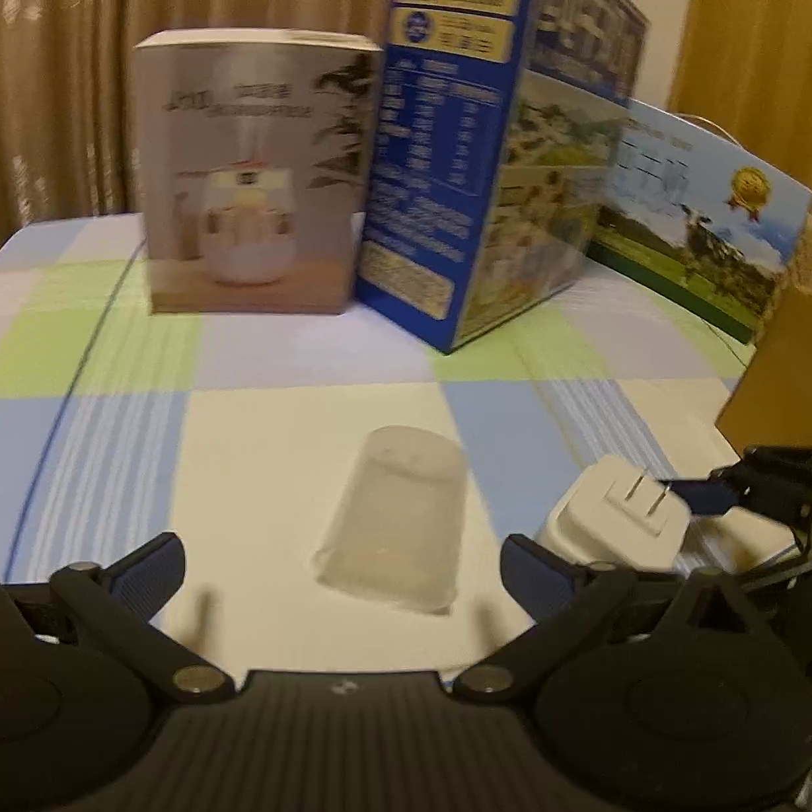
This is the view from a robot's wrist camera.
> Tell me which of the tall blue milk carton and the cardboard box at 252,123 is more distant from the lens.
I'd go with the cardboard box.
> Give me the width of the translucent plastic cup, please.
Approximately 2.2 in.
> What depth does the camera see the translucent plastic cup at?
Depth: 8.2 in.
